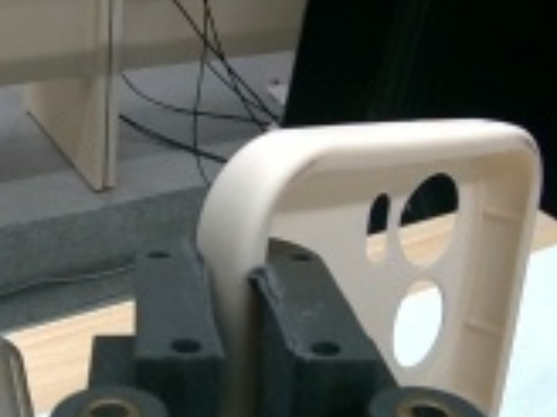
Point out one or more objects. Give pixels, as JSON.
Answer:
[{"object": "case", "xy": [361, 201]}]

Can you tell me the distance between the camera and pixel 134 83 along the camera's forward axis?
2.421 meters

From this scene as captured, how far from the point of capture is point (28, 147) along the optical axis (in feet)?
6.717

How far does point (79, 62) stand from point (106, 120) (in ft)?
0.562

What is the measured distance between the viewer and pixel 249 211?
0.344ft

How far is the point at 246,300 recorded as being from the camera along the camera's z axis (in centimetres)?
10.1

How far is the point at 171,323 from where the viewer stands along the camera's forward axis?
0.277ft

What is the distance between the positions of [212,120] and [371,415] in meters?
2.305

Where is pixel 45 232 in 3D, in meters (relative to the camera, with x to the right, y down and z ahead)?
(-0.559, 0.056, 1.707)

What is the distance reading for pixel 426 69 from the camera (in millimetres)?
1555

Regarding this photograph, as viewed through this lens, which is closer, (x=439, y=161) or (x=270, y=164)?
(x=270, y=164)

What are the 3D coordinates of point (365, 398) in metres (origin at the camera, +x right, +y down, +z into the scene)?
(0.009, 0.020, 0.079)

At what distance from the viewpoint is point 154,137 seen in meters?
2.212

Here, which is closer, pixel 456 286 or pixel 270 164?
pixel 270 164

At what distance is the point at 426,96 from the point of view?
1589 millimetres

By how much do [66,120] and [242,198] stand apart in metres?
1.950

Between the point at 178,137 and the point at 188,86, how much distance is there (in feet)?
1.087

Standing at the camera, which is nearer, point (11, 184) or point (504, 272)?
point (504, 272)
